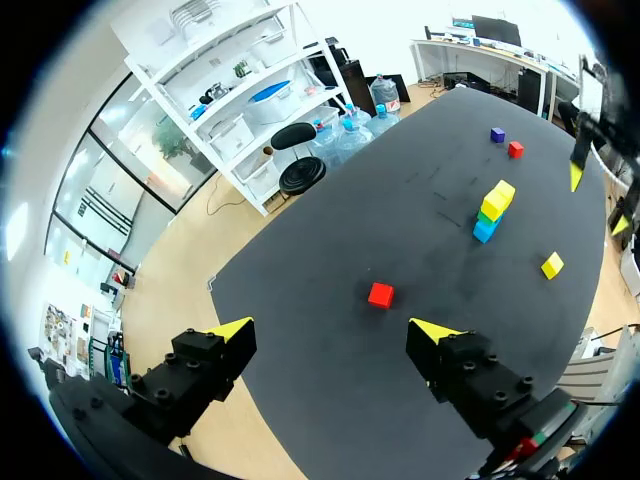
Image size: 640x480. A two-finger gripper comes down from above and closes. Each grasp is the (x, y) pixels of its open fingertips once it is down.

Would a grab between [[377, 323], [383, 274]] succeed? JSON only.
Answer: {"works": true}

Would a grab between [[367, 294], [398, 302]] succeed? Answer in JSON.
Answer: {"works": true}

